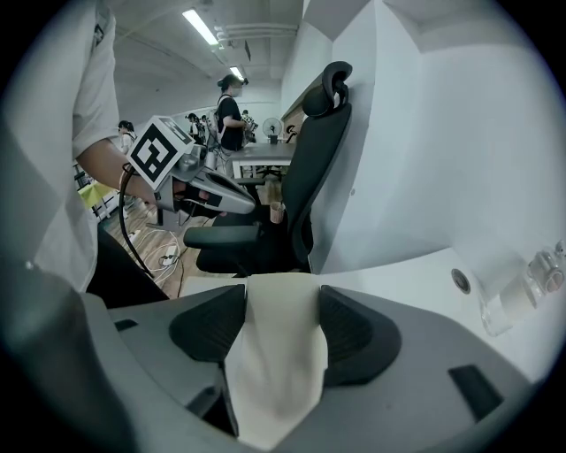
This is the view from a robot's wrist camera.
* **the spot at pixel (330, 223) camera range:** 24 in
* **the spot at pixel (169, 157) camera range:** 5 in
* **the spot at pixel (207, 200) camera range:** 7 in
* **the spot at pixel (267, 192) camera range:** 82 in
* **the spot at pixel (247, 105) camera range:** 142 in
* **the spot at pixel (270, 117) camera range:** 153 in
